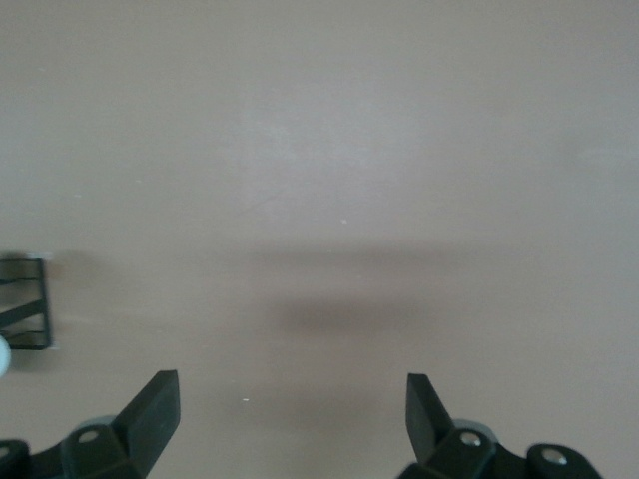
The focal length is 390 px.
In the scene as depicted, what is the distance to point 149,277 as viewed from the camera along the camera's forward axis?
1.785 ft

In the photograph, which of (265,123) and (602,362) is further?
(602,362)

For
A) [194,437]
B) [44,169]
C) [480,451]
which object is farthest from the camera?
[194,437]

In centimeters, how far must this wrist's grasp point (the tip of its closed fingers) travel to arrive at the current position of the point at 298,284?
37.7

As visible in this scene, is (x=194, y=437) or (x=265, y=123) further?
(x=194, y=437)

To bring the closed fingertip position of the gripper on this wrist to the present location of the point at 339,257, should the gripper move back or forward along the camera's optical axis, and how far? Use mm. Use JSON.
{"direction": "forward", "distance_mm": 370}

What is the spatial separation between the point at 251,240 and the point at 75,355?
315mm

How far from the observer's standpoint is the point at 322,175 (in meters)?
0.52

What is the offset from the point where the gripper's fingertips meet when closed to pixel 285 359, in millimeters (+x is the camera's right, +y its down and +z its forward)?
(-42, 111, 392)

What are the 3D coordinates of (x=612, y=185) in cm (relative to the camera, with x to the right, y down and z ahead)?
(38.9, -7.5, 51.2)

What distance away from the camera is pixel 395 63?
49.8cm

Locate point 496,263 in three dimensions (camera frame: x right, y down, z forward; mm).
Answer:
(240, 32, 530)

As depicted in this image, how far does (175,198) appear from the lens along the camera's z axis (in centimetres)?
52.7

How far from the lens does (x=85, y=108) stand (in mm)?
514

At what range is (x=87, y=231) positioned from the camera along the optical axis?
1.761 ft

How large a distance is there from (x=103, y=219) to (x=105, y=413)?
0.29 m

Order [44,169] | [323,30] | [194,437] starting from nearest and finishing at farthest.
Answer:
1. [323,30]
2. [44,169]
3. [194,437]

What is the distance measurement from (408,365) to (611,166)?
38.4 centimetres

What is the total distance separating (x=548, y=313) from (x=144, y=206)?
0.58 meters

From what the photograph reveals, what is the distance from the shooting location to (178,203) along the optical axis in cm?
52.9

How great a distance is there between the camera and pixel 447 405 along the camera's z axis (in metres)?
0.56

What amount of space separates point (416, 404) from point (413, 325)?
0.43 meters

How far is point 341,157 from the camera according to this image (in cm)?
51.5

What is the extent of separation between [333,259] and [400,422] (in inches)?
10.33

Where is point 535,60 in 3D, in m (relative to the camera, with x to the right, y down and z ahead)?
(0.276, -0.233, 0.494)

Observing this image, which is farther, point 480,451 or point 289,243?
point 289,243

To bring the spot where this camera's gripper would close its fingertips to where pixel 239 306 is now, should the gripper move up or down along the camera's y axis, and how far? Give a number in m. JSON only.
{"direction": "down", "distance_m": 0.033}
